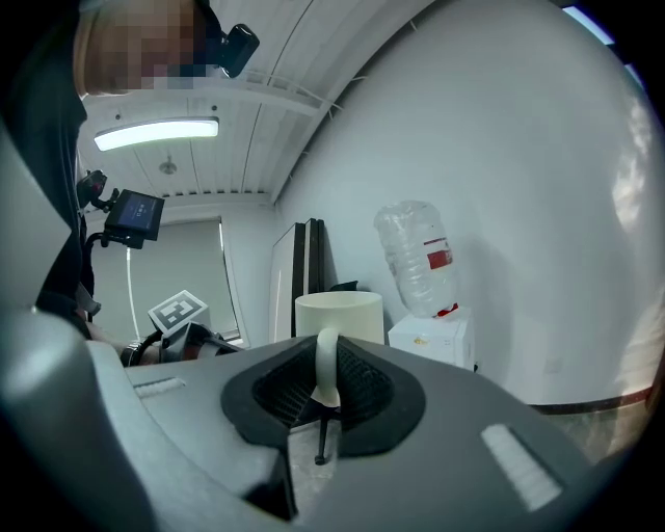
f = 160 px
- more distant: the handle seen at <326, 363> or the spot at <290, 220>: the spot at <290, 220>
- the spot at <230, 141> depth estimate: 137.1 cm
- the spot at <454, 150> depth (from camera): 62.0 cm
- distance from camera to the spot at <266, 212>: 257.7 cm
